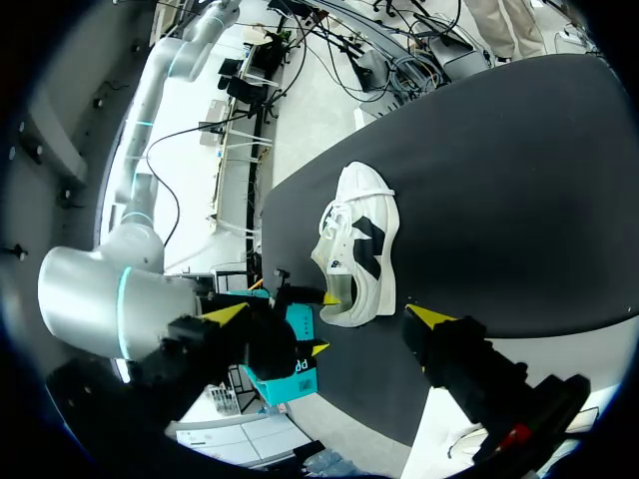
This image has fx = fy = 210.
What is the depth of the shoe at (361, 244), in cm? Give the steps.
True size ≈ 12.2 cm
Edges: (318, 242), (391, 246)
Size in the image = √((391 − 318)² + (246 − 242)²) = 73 px
Distance = focal length × true size / size in the image = 210 × 12.2 / 73 = 35.1 cm
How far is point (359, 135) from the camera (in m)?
0.42
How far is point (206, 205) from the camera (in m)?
2.93
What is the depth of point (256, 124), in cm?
346.3
